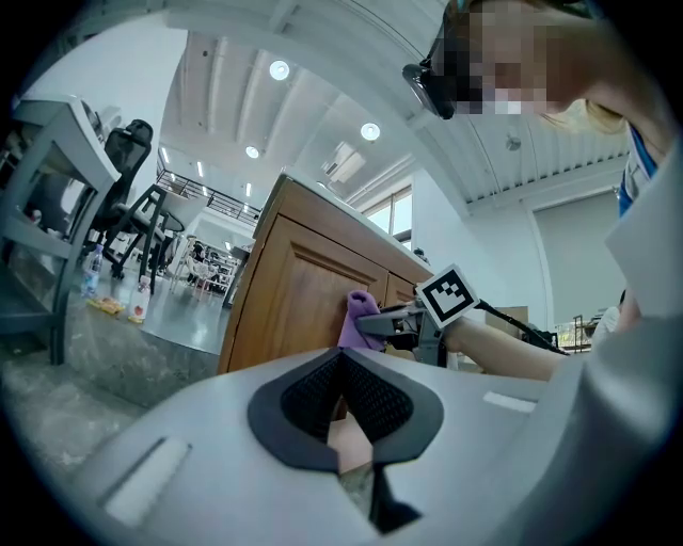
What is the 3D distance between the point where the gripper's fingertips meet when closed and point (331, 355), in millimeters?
20

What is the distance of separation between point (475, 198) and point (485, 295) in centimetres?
182.3

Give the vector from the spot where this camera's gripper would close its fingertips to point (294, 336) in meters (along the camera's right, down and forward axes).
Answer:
(-0.083, 0.057, 0.131)

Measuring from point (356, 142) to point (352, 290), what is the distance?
5.070 metres

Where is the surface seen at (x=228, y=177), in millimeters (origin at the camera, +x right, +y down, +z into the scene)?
(-4035, -3266, 4668)

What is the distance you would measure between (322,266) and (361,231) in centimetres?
12.4

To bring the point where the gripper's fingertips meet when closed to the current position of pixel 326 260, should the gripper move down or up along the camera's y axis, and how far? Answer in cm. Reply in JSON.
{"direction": "up", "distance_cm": 6.7}

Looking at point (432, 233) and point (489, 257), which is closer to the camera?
point (489, 257)

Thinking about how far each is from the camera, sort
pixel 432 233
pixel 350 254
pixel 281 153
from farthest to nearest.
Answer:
pixel 281 153 → pixel 432 233 → pixel 350 254

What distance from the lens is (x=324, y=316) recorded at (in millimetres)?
279

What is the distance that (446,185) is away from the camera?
2.111m

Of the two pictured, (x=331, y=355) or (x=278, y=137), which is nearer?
(x=331, y=355)

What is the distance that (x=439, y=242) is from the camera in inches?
116.97

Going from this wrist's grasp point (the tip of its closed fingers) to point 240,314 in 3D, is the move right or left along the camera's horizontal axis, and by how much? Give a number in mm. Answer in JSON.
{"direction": "left", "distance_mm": 145}

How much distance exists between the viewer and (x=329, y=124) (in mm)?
3471

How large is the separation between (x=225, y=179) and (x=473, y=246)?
7.526 meters

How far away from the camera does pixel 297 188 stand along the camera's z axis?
268mm

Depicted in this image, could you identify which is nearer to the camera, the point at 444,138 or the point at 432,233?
the point at 444,138

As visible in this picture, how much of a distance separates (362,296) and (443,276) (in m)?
0.144

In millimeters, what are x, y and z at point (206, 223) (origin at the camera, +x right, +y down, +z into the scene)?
(-4570, -1519, 4446)

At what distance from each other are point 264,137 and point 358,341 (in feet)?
19.360

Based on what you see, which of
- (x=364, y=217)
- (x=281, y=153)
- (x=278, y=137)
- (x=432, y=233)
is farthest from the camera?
(x=281, y=153)

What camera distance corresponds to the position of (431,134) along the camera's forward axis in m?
1.679

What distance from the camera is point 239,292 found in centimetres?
19.7

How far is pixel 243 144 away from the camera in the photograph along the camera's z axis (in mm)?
3991

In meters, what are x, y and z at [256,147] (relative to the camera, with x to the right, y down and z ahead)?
(-2.723, -3.895, 4.139)

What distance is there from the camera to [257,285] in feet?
0.704
